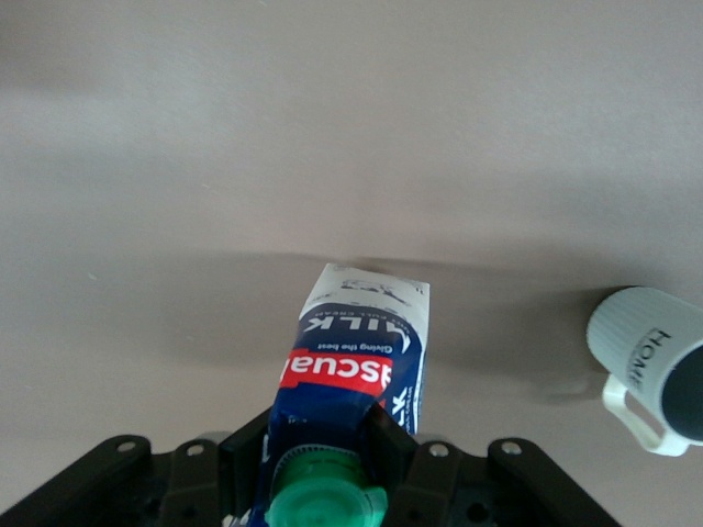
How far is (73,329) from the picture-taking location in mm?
374

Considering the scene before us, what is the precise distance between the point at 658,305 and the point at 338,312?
0.27 m

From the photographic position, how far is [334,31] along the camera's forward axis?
0.30 metres

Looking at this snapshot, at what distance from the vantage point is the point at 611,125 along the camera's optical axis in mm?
316

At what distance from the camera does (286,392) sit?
131 mm

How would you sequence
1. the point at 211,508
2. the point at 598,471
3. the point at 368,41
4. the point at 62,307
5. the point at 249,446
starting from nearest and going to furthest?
1. the point at 211,508
2. the point at 249,446
3. the point at 368,41
4. the point at 62,307
5. the point at 598,471

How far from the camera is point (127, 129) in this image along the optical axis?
0.33 meters

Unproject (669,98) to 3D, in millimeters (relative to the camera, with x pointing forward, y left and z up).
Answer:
(309, -231, 125)

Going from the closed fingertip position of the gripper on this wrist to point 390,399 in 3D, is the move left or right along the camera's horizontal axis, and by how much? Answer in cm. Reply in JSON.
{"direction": "right", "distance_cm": 2.2}

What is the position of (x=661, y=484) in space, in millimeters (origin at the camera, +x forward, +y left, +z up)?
(402, -292, -206)

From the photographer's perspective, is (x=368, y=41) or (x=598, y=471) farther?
(x=598, y=471)

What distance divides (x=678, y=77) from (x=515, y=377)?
0.856ft

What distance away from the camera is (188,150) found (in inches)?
12.97

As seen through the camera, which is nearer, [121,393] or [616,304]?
[616,304]

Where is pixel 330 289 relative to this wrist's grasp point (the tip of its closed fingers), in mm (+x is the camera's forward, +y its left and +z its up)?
(39, 2, 52)

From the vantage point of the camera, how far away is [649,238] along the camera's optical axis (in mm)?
338

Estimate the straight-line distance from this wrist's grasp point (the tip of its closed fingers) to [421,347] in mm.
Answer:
50

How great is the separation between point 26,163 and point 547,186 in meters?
0.41

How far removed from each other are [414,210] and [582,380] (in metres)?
0.21

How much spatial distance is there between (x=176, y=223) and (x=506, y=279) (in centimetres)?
27.4

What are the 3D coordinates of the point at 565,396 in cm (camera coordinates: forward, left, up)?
(37.9, -18.8, -11.5)

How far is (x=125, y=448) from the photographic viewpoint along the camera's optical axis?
104 millimetres

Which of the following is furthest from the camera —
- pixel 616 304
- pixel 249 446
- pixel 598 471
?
pixel 598 471

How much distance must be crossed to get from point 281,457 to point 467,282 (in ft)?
0.84

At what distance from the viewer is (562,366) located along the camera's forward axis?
37.1 centimetres

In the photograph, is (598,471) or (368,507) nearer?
(368,507)

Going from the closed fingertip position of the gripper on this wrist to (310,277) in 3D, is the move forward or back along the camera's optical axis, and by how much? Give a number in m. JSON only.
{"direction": "forward", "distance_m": 0.190}
